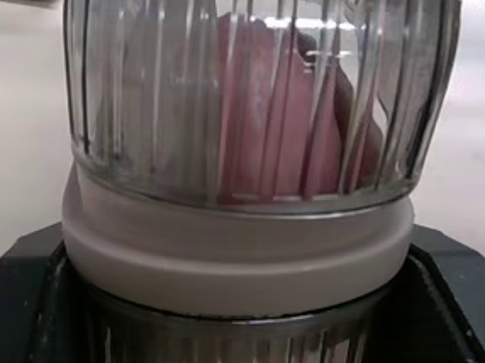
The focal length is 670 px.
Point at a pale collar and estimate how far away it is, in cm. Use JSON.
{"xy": [234, 256], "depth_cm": 6.7}
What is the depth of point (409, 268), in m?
0.075
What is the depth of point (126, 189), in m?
0.068
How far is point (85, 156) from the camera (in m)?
0.072
